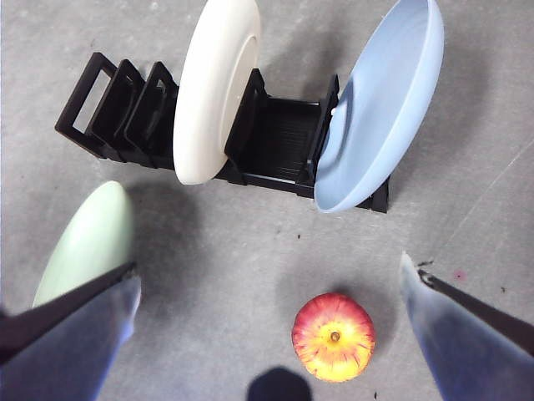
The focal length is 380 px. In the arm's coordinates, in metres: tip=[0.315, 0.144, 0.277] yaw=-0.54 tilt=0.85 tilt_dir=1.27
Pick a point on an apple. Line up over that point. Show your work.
Apple: pixel (334, 337)
Going straight down, the gripper lands at: (334, 334)
Gap right in the image: about -0.001 m
Gap up in the image: about -0.002 m
Image right, in the arm's axes = (cos(yaw), sin(yaw)) = (cos(-0.54), sin(-0.54)) = (0.858, -0.514)
Image up, in the arm's axes = (-sin(yaw), cos(yaw)) = (0.514, 0.858)
Move = gap right * image right + gap up * image up = -0.001 * (0.858, -0.514) + (-0.002) * (0.514, 0.858) = (-0.002, -0.001) m
Goal = tip + move = (0.315, 0.144) + (-0.002, -0.001) = (0.313, 0.143) m
Distance to move = sqrt((-0.002)^2 + (-0.001)^2) = 0.002 m
Lined up before the move (within 0.02 m)? 0.002 < 0.02, so yes
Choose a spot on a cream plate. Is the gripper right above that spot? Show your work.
Cream plate: pixel (215, 88)
Going straight down, the gripper lands at: (334, 334)
Gap right in the image: about -0.069 m
Gap up in the image: about 0.172 m
Image right, in the arm's axes = (cos(yaw), sin(yaw)) = (cos(-0.54), sin(-0.54)) = (0.858, -0.514)
Image up, in the arm's axes = (-sin(yaw), cos(yaw)) = (0.514, 0.858)
Move = gap right * image right + gap up * image up = -0.069 * (0.858, -0.514) + 0.172 * (0.514, 0.858) = (0.029, 0.183) m
Goal = tip + move = (0.315, 0.144) + (0.029, 0.183) = (0.344, 0.327) m
Distance to move = sqrt(0.029^2 + 0.183^2) = 0.185 m
Lined up (within 0.02 m)? 0.185 >= 0.02, so no
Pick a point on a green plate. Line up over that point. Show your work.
Green plate: pixel (88, 242)
Going straight down, the gripper lands at: (334, 334)
Gap right in the image: about -0.255 m
Gap up in the image: about 0.098 m
Image right, in the arm's axes = (cos(yaw), sin(yaw)) = (cos(-0.54), sin(-0.54)) = (0.858, -0.514)
Image up, in the arm's axes = (-sin(yaw), cos(yaw)) = (0.514, 0.858)
Move = gap right * image right + gap up * image up = -0.255 * (0.858, -0.514) + 0.098 * (0.514, 0.858) = (-0.168, 0.215) m
Goal = tip + move = (0.315, 0.144) + (-0.168, 0.215) = (0.147, 0.359) m
Distance to move = sqrt((-0.168)^2 + 0.215^2) = 0.273 m
Lined up before the move (within 0.02 m)? 0.273 >= 0.02, so no
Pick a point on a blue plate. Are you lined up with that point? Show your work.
Blue plate: pixel (380, 109)
Going straight down, the gripper lands at: (334, 334)
Gap right in the image: about 0.057 m
Gap up in the image: about 0.199 m
Image right, in the arm's axes = (cos(yaw), sin(yaw)) = (cos(-0.54), sin(-0.54)) = (0.858, -0.514)
Image up, in the arm's axes = (-sin(yaw), cos(yaw)) = (0.514, 0.858)
Move = gap right * image right + gap up * image up = 0.057 * (0.858, -0.514) + 0.199 * (0.514, 0.858) = (0.151, 0.141) m
Goal = tip + move = (0.315, 0.144) + (0.151, 0.141) = (0.466, 0.285) m
Distance to move = sqrt(0.151^2 + 0.141^2) = 0.207 m
Lined up (within 0.02 m)? 0.207 >= 0.02, so no
